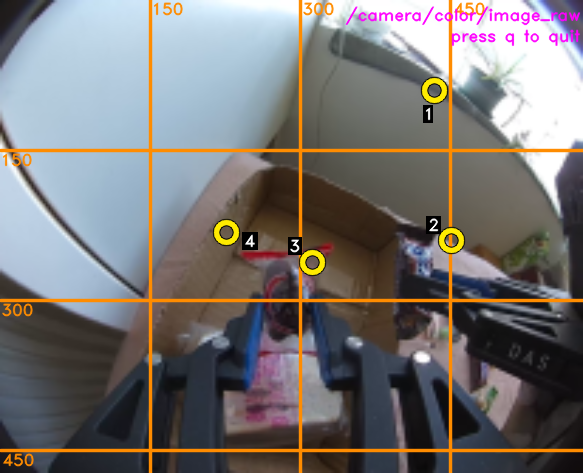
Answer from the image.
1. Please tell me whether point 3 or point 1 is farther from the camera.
point 1
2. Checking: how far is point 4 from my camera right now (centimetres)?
19 centimeters
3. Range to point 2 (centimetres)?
78 centimeters
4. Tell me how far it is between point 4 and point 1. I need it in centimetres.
61 centimeters
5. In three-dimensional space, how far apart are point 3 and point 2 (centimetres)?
95 centimeters
